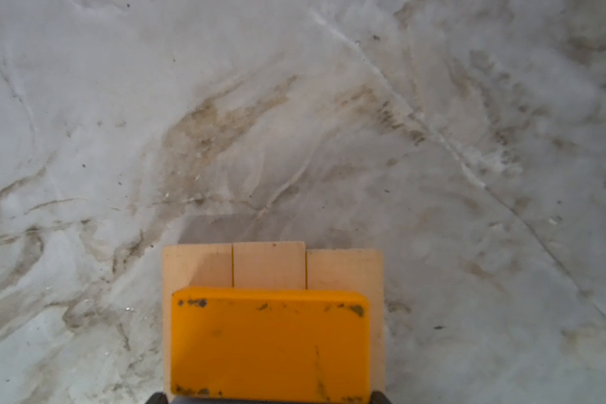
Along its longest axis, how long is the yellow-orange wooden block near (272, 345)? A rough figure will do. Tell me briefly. Roughly 6 cm at its longest.
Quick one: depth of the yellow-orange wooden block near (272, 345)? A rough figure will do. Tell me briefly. 9 cm or so.
